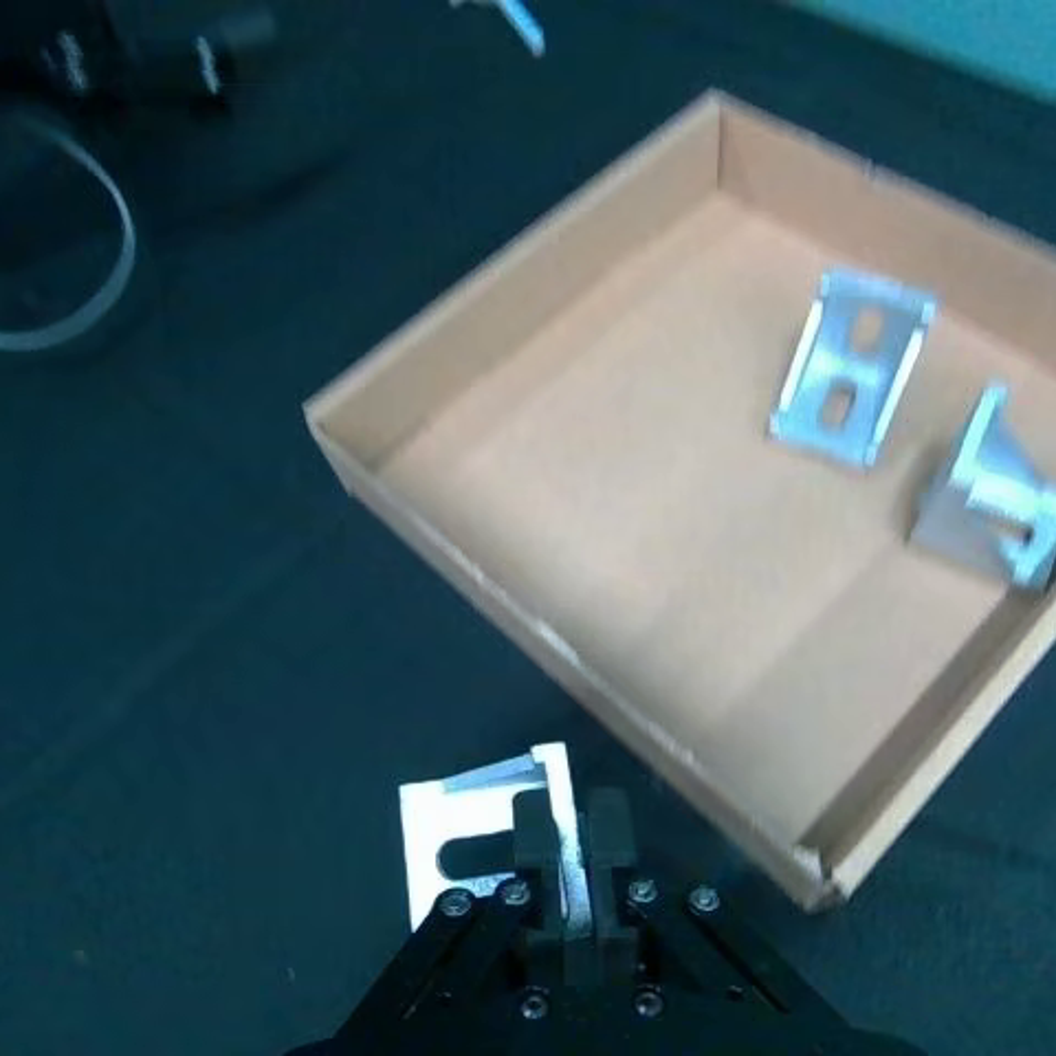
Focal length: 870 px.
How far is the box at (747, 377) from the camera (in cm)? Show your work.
Physical span ≈ 20.6 cm
Endpoints: (560, 206), (1046, 650)
Span in the image = sqrt((1046 - 560)^2 + (650 - 206)^2) = 658 px
Depth = focal length * physical span / span in the image = 870 * 20.6 / 658 = 27.2 cm
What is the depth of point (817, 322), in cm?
27.9
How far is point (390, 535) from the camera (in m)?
0.296
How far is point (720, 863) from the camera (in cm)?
23.3
